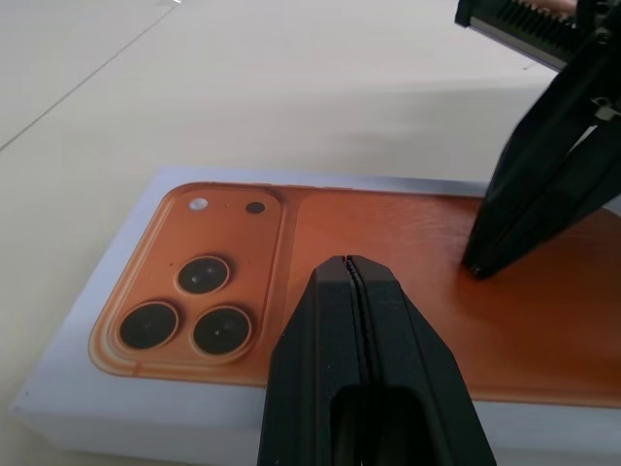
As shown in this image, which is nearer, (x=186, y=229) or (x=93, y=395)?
(x=93, y=395)

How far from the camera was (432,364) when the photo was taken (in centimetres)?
6.1

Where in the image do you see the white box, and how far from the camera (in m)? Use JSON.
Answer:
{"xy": [146, 412], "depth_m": 0.080}

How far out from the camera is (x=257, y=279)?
10.7cm

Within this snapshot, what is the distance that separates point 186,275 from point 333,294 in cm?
5.3

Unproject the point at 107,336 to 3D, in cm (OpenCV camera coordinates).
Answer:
(-5.0, 2.5, 9.2)

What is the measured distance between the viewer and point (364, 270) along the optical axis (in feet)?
0.27

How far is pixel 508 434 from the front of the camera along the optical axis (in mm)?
77

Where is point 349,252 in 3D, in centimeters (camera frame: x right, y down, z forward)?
(1.1, 0.6, 11.5)

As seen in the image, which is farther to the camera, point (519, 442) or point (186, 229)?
point (186, 229)

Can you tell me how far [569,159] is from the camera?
0.10 m

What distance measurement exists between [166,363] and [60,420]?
0.99 inches

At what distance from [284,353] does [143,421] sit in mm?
39

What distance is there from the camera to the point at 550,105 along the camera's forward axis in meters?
0.10

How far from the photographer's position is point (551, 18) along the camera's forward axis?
0.412 feet

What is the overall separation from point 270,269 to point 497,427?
66mm

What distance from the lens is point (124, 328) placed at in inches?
3.69

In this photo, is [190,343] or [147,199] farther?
[147,199]

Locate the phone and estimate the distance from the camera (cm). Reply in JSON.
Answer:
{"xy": [388, 223], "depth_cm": 12.3}
